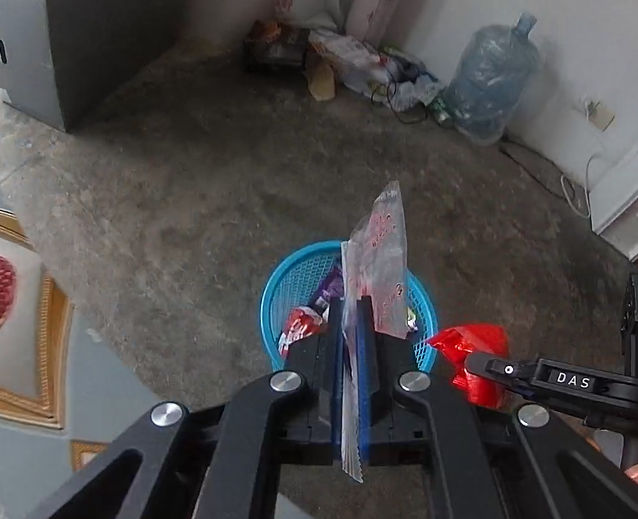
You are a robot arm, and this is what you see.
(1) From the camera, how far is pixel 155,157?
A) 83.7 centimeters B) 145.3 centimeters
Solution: A) 83.7 centimeters
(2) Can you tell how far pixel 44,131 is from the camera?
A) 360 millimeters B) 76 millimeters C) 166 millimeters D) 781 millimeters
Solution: D) 781 millimeters
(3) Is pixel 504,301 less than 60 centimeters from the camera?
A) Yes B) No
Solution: B) No
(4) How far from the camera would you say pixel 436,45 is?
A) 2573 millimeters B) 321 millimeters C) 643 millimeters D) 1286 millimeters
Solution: D) 1286 millimeters
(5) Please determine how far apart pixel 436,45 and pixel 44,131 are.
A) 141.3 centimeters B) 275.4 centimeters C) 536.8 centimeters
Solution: A) 141.3 centimeters
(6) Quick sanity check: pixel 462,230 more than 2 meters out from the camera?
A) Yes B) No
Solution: B) No
